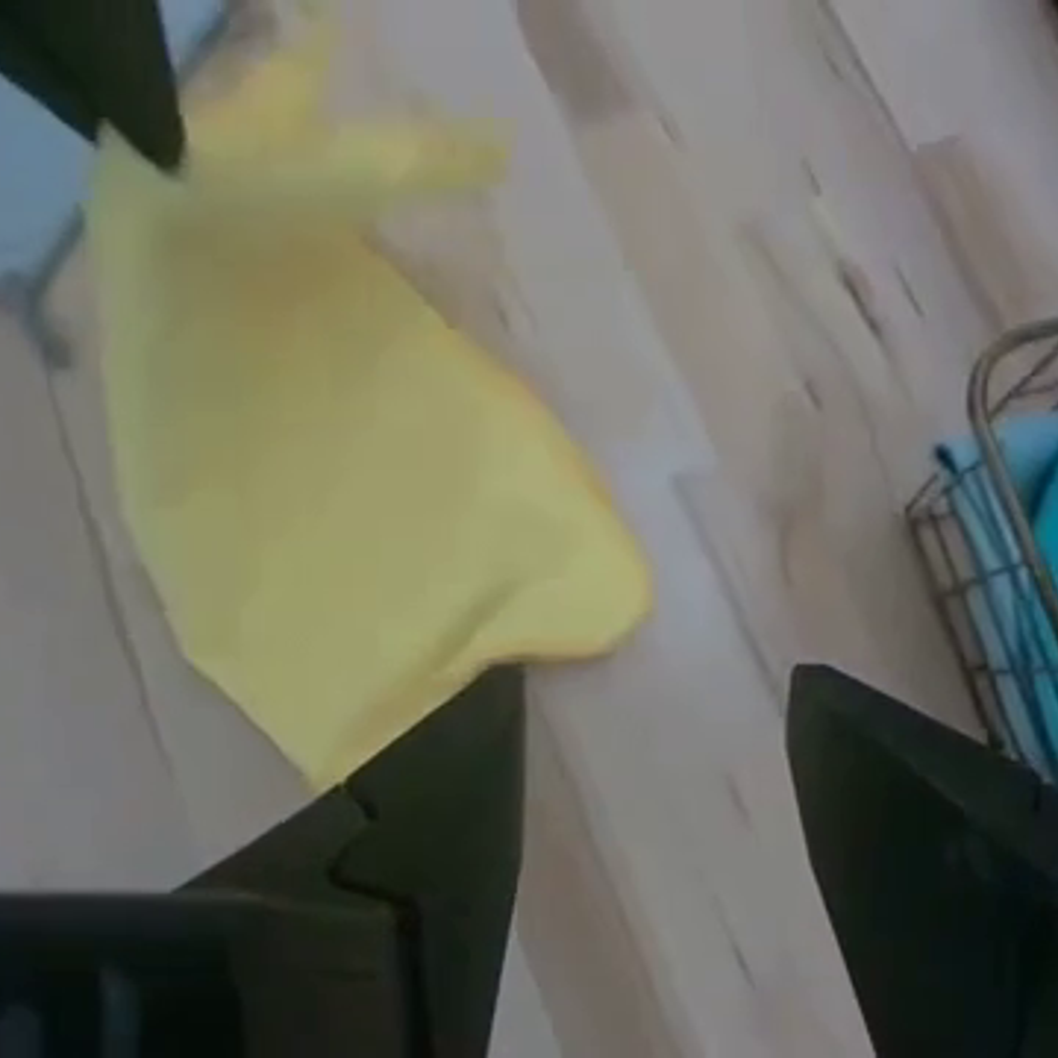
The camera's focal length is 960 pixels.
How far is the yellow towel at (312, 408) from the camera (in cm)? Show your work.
True size ≈ 13.6 cm
Opposite edges: (118, 476), (479, 350)
Apparent size = √((479 - 118)² + (476 - 350)²) = 382 px
Distance = focal length × true size / apparent size = 960 × 13.6 / 382 = 34.2 cm
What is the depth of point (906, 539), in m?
0.354
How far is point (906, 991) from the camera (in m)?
0.078
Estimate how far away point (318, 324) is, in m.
0.344
